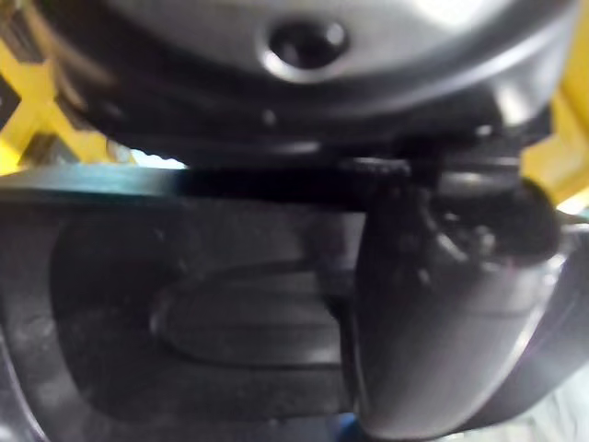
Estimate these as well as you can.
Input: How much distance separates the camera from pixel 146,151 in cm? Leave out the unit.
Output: 6.0
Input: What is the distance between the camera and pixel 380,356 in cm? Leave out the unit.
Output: 7.3
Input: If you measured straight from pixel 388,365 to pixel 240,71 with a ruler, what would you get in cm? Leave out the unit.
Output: 7.4
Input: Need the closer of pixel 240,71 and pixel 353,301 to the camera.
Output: pixel 240,71
